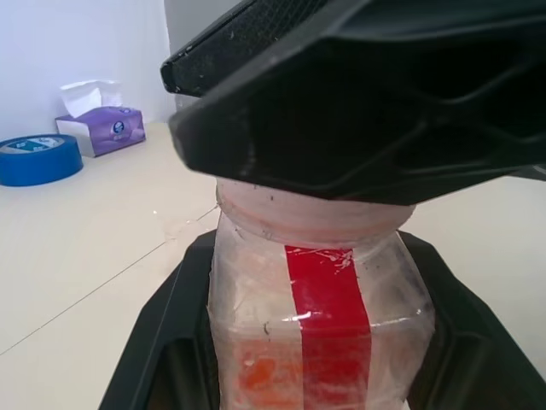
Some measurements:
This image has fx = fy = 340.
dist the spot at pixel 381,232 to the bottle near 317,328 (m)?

0.021 m

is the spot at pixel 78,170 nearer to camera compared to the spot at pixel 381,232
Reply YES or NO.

NO

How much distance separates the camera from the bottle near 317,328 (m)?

0.056 m

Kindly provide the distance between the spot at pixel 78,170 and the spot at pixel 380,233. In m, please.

0.566 m

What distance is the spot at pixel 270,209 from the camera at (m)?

0.058 m

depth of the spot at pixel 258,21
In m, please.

0.066 m

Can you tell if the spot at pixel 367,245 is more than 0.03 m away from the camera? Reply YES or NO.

YES

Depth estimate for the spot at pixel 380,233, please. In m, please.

0.062 m

